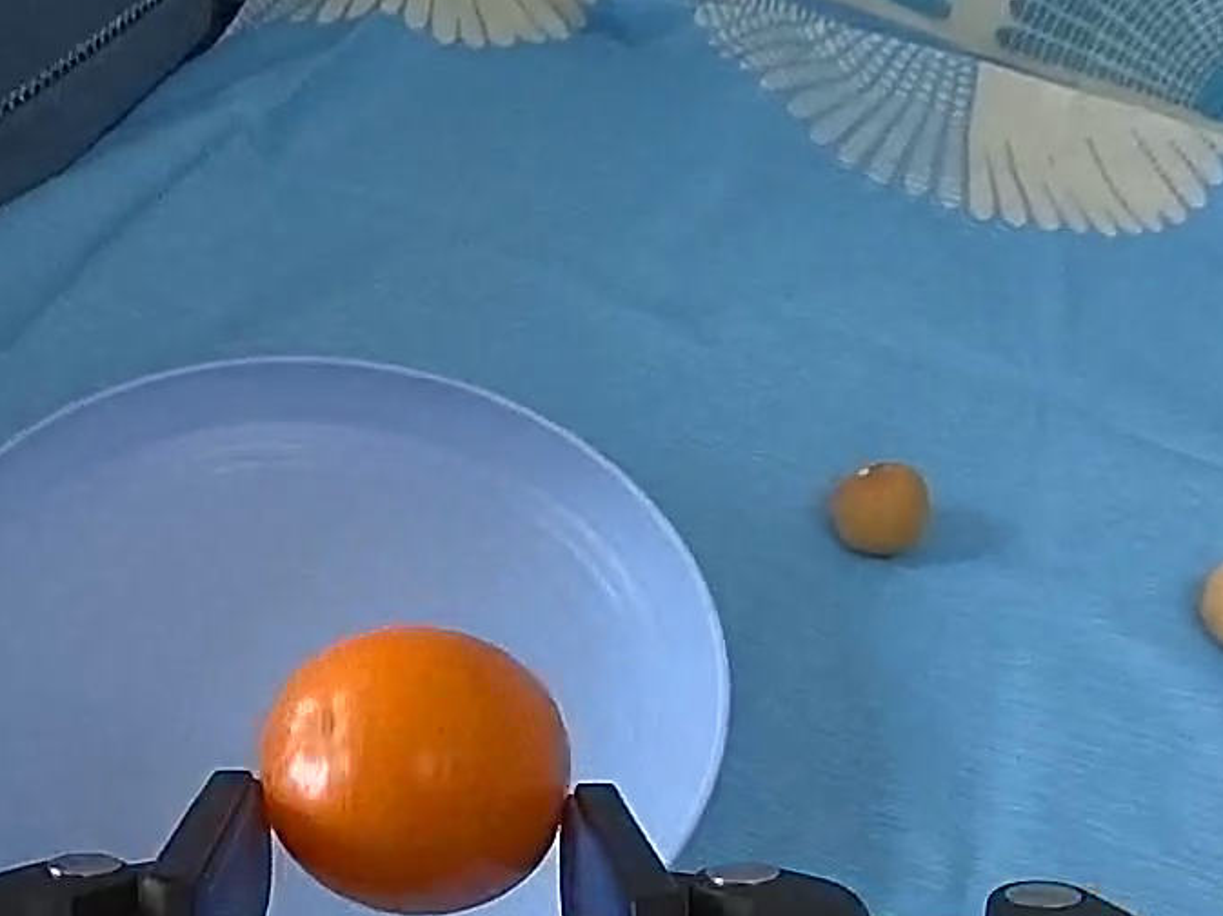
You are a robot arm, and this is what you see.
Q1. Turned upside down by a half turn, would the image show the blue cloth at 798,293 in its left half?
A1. Yes.

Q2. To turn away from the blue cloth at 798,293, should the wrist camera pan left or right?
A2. Left.

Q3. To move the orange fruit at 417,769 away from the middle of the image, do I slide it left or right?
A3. Left.

